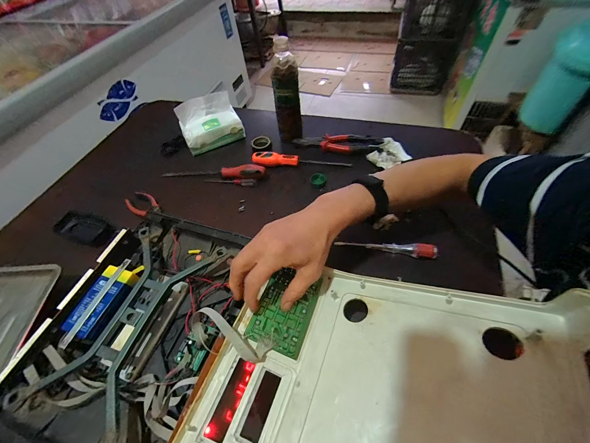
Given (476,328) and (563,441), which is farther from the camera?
(476,328)

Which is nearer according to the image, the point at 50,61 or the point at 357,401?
the point at 357,401

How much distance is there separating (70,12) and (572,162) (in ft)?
8.689

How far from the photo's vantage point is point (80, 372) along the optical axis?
1.101 ft

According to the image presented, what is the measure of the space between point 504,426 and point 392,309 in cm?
13.2

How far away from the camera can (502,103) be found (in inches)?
56.43

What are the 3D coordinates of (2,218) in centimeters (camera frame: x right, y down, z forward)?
(-104.7, -0.9, 91.2)

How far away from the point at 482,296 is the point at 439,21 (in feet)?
7.170

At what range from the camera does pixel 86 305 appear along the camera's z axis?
1.204ft

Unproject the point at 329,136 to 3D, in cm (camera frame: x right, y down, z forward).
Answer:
(8.3, -20.2, 60.9)

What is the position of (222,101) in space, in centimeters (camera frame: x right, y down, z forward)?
(-18.0, -29.6, 63.0)

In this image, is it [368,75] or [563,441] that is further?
[368,75]

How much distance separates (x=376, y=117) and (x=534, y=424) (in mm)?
2461

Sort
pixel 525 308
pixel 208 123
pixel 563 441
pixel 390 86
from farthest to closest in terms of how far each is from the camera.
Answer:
pixel 390 86 → pixel 208 123 → pixel 525 308 → pixel 563 441

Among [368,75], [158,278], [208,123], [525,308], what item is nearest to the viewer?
[525,308]

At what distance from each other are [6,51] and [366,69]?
97.47 inches

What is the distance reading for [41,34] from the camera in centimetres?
153.6

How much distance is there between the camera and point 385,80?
2.221 metres

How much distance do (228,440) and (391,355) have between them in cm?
19.4

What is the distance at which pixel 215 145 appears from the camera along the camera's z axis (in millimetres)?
644

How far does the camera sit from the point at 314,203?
34.2cm

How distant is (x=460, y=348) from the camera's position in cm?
26.5

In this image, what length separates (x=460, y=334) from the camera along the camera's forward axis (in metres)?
0.274
